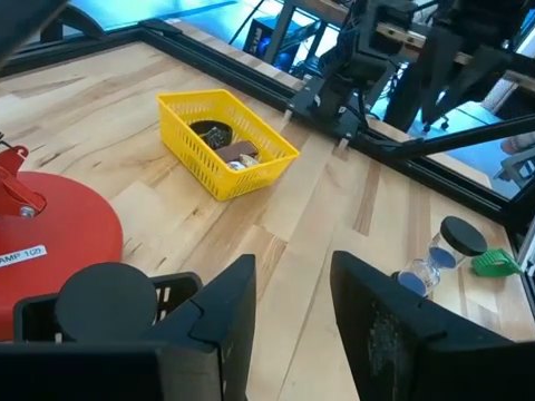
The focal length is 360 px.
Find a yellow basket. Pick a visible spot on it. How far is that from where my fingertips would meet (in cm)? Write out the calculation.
Where the fingertips would meet: at (297, 267), depth ≈ 11.0 cm
Yellow basket: at (186, 107), depth ≈ 46.0 cm
Ahead = object depth − fingertip depth = 46.0 − 11.0 = 35.0 cm
Right of the fingertips ≈ -10.9 cm
Down from the fingertips ≈ -14.2 cm
Total distance = √(ahead² + right² + down²) = √(35.0² + (-10.9)² + (-14.2)²) = 39.3 cm
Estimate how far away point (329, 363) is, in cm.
30.7
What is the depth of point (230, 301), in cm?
7.3
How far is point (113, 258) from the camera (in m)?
0.283
